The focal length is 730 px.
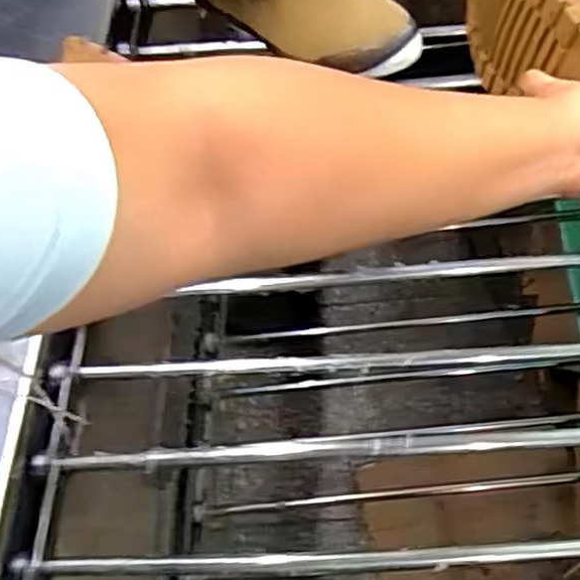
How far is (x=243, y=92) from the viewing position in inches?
12.92

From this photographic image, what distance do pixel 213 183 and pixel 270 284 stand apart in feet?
0.91

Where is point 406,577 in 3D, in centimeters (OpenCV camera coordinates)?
(17.6, 43.1, 106.9)

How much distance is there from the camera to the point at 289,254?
0.37 m

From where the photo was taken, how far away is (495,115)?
1.324ft

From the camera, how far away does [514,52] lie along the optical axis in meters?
0.59

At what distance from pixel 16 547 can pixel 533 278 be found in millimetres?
420

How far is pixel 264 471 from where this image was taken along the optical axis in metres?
1.21

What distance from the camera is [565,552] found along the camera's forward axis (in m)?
0.43

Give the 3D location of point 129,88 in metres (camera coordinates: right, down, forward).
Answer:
(-0.060, -0.078, 0.296)

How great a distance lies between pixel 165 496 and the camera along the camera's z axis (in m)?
0.83

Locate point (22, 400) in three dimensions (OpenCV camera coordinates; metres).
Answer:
(-0.181, 0.077, 0.545)

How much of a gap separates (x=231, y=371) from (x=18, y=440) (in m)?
0.15

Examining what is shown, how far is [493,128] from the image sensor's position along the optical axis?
0.40 m

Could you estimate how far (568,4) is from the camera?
519 millimetres
